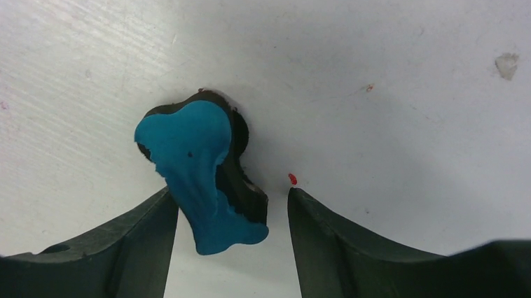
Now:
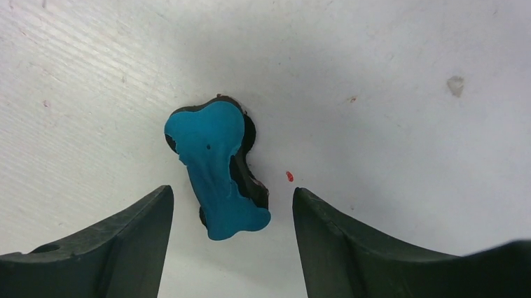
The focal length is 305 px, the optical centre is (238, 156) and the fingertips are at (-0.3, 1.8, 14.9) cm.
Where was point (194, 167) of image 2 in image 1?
[174, 178]
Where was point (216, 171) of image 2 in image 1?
[201, 182]
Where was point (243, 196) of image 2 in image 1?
[234, 211]
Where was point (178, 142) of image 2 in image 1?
[153, 150]
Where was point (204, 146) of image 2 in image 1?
[185, 154]
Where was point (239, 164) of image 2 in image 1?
[228, 172]
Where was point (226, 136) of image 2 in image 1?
[209, 141]
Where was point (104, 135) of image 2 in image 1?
[74, 138]
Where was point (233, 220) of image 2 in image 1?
[226, 233]
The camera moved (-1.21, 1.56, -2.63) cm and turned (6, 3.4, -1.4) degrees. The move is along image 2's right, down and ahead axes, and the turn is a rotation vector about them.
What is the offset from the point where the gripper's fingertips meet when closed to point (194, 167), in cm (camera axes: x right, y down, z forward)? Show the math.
Match in image 1: (174, 178)
Lens distortion: small
Without the rotation = (174, 178) rotated by (-6, -3.4, 1.4) degrees = (153, 209)
Shift in y = 209 - 167 = 42 px
Pixels from centre = 209 - 156 = 53 px
Depth = (focal length · move down - pixels from centre · move ahead) / shift = (305 · 1.56 - 53 · (-2.63)) / 42 = (475.8 - (-139.39)) / 42 = 615.19 / 42 = 14.6 cm
Right of the camera = (x - centre x) · depth / focal length = (194 - 238) · 14.6 / 305 = -2.1 cm
Down from the camera = (y - centre y) · depth / focal length = (167 - 156) · 14.6 / 305 = 0.5 cm
Offset = (right, down, depth) - fingertips = (-2.1, 0.5, 14.6) - (-0.3, 1.8, 14.9) = (-1.8, -1.3, -0.3) cm
Between the fingers? maybe
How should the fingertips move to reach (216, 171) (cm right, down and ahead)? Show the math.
Match in image 1: (201, 182)
Lens distortion: small
Without the rotation = (201, 182) rotated by (-6, -3.4, 1.4) degrees = (181, 214)
Shift in y = 214 - 171 = 43 px
Pixels from centre = 214 - 156 = 58 px
Depth = (focal length · move down - pixels from centre · move ahead) / shift = (305 · 1.56 - 58 · (-2.63)) / 43 = (475.8 - (-152.54)) / 43 = 628.34 / 43 = 14.6 cm
Right of the camera = (x - centre x) · depth / focal length = (216 - 238) · 14.6 / 305 = -1.1 cm
Down from the camera = (y - centre y) · depth / focal length = (171 - 156) · 14.6 / 305 = 0.7 cm
Offset = (right, down, depth) - fingertips = (-1.1, 0.7, 14.6) - (-0.3, 1.8, 14.9) = (-0.8, -1.1, -0.3) cm
Between the fingers? maybe
